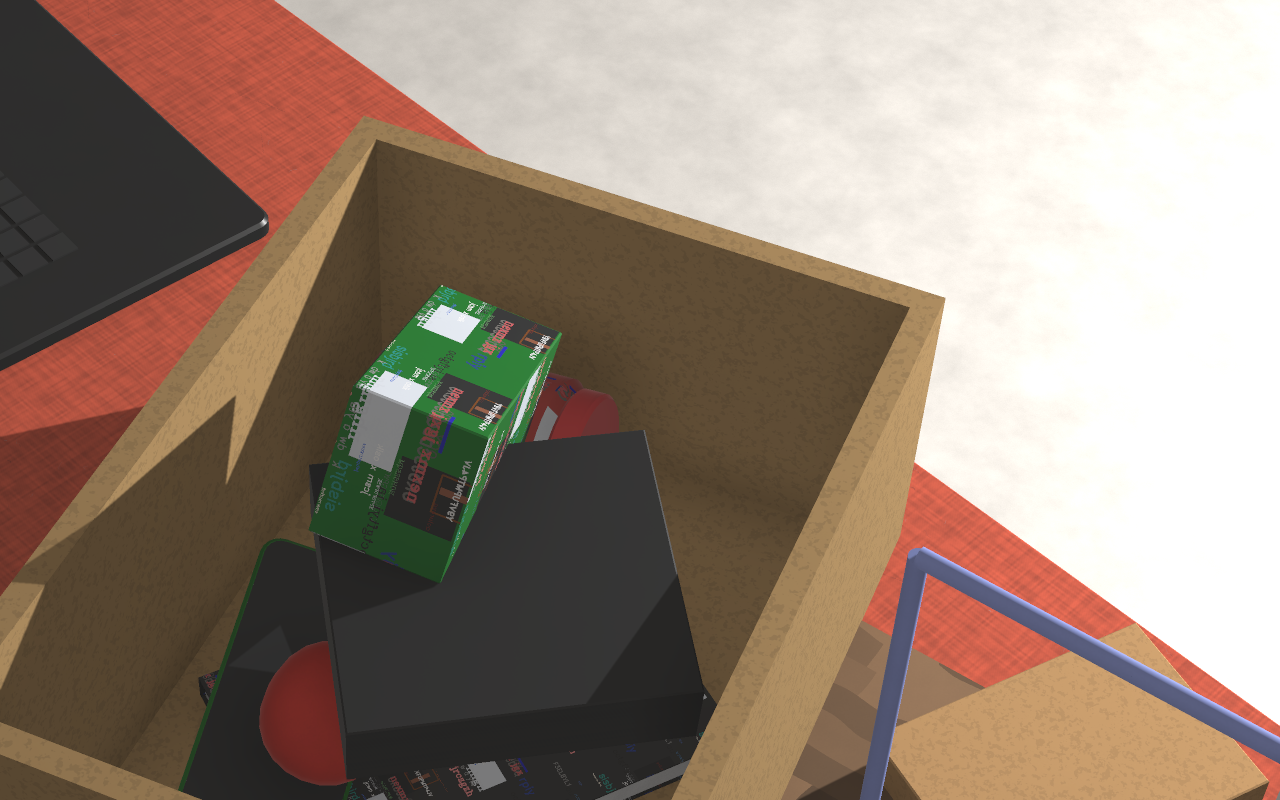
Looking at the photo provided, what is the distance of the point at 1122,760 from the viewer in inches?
47.81

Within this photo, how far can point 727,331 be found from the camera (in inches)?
49.74

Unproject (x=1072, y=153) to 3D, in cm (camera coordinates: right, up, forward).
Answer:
(42.9, 24.5, 258.9)

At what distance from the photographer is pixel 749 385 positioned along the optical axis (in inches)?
50.52

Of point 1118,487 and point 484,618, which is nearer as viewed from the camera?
point 484,618

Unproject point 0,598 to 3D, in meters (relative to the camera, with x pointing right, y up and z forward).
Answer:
(-0.260, -0.081, 1.062)

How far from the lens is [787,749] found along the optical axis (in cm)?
118.4

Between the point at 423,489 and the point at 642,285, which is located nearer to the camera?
the point at 423,489

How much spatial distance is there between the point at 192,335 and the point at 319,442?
0.125 meters

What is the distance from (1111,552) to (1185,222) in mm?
441

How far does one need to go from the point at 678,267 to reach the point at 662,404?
0.097m

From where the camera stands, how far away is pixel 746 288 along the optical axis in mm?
1239

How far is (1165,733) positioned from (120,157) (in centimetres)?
66.9

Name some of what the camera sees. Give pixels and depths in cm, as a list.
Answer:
- box [518,621]: 110.6 cm

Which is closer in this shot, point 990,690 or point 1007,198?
point 990,690

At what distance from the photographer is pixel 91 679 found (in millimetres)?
1144

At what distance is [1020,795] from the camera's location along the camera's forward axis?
119.8cm

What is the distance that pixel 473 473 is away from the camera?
3.576 feet
